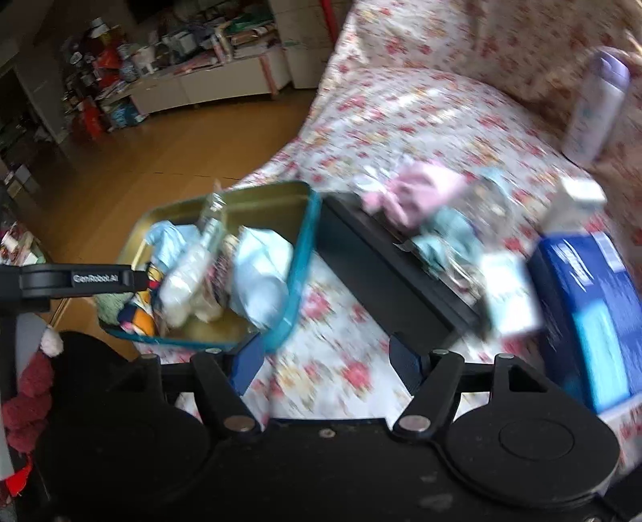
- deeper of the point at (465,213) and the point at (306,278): the point at (306,278)
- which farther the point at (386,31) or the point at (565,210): the point at (386,31)
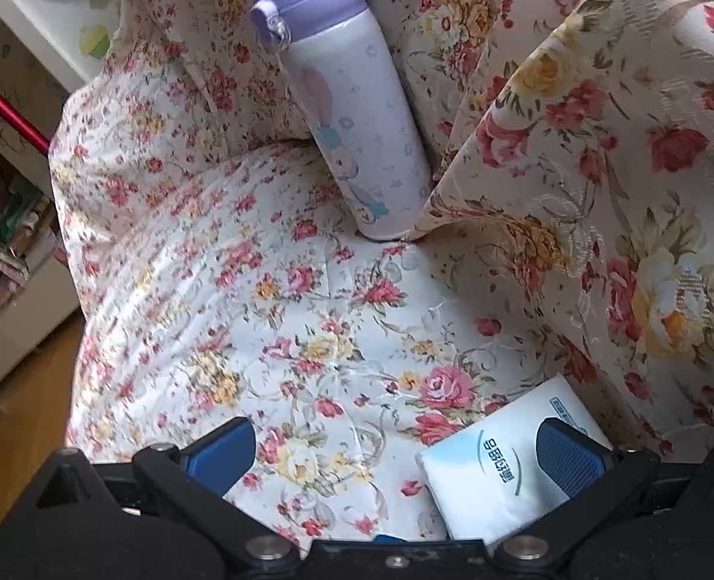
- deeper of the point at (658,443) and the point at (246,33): the point at (246,33)
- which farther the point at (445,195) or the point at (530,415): the point at (445,195)
